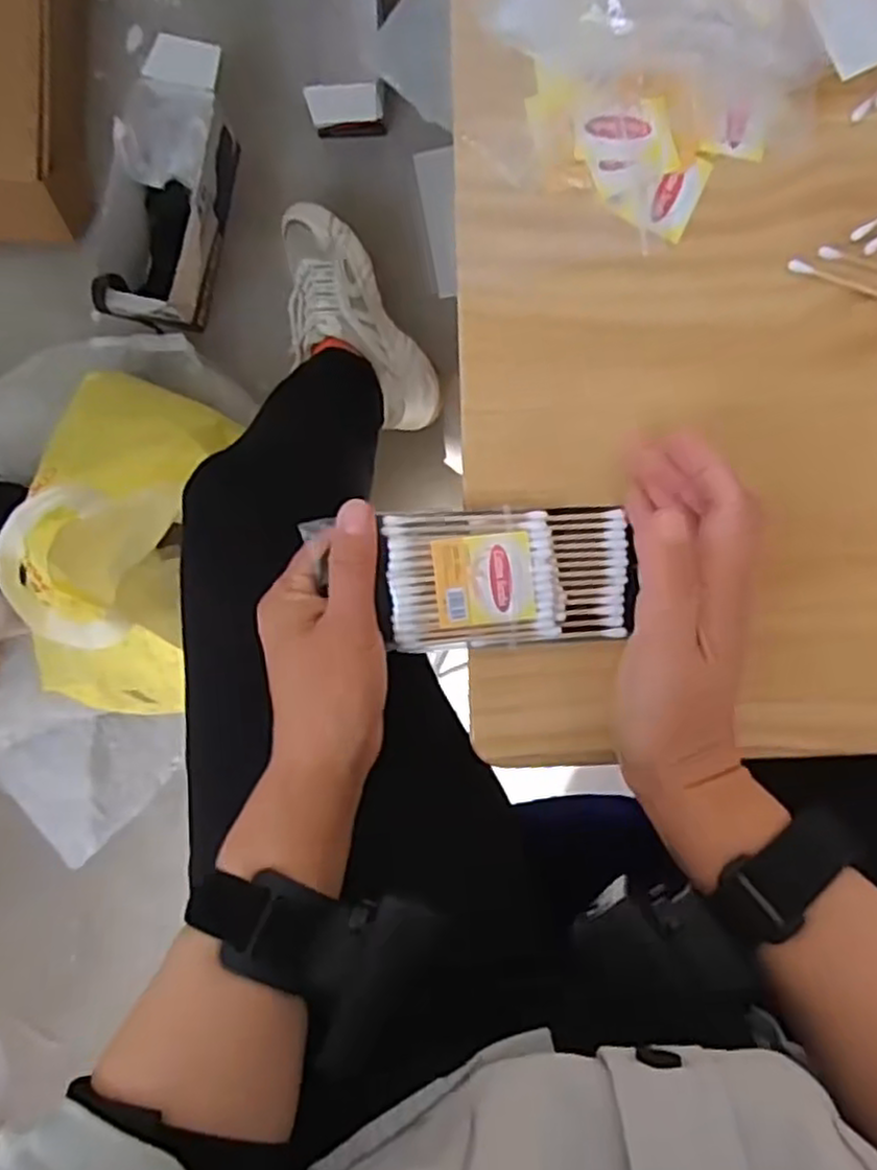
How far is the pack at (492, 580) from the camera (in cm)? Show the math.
Edge pixels: (377, 589), (638, 580)
Physical size ≈ 11.6 cm
Apparent size = sqrt((638 - 377)^2 + (589 - 580)^2) = 261 px
Focal length ≈ 750 px
Distance from the camera = focal length * physical size / apparent size = 750 * 11.6 / 261 = 33.3 cm
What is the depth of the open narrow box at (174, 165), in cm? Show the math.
Edge pixels: (200, 41), (144, 324)
Physical size ≈ 30.4 cm
Apparent size = sqrt((200 - 144)^2 + (324 - 41)^2) = 288 px
Distance from the camera = focal length * physical size / apparent size = 750 * 30.4 / 288 = 79.2 cm
